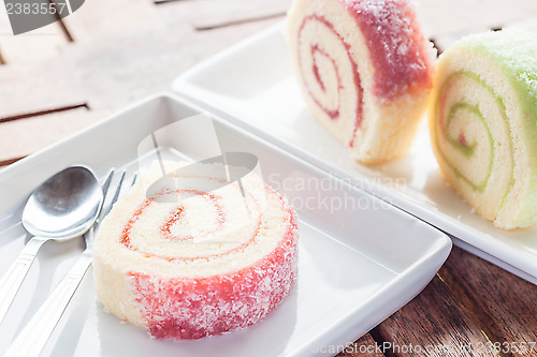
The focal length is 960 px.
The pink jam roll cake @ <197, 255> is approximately 70 mm in width.
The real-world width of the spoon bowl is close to 33 mm.
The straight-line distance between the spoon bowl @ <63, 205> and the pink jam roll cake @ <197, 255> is 71 mm.
